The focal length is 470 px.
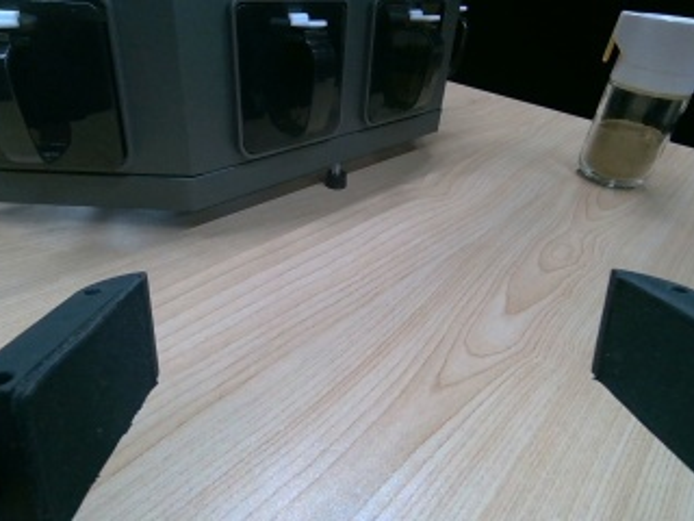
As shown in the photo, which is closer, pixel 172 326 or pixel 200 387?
pixel 200 387

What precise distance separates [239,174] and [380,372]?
157 mm

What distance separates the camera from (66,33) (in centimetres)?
21.6

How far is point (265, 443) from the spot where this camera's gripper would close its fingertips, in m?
0.080

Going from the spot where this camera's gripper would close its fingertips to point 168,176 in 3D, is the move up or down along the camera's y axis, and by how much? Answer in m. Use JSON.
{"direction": "up", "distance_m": 0.055}

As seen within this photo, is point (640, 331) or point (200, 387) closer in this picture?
point (640, 331)

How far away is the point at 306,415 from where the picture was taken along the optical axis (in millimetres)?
174

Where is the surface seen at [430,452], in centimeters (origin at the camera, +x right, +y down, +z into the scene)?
(2.9, 6.8, 16.8)

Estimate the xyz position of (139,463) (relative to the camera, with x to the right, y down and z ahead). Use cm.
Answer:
(-6.7, 6.5, 14.8)

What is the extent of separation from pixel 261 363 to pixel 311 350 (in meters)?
0.023

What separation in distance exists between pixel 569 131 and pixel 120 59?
54.0 cm

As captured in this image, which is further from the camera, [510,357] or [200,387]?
[510,357]

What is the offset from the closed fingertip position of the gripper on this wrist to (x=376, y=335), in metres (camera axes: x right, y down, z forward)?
(0.010, 0.027, 0.106)

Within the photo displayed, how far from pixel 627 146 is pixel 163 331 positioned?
0.390 meters

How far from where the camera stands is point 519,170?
0.450 metres

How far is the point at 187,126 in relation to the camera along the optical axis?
0.811ft

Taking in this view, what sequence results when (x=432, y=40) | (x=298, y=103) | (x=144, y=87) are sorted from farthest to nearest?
(x=432, y=40), (x=298, y=103), (x=144, y=87)

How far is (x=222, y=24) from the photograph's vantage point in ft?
0.797

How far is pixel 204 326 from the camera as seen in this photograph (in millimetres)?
208

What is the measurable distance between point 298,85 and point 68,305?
0.774 feet

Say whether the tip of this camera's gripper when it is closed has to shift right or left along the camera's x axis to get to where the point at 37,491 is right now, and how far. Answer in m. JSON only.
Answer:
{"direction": "left", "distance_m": 0.043}

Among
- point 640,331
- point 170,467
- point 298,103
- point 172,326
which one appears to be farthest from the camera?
point 298,103

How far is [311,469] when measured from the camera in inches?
6.11

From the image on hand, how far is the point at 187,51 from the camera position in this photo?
23.3 cm

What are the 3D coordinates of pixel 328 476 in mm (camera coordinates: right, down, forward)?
(-6, 71, 154)

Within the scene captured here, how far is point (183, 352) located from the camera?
192 millimetres

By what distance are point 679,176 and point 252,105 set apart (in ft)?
1.458
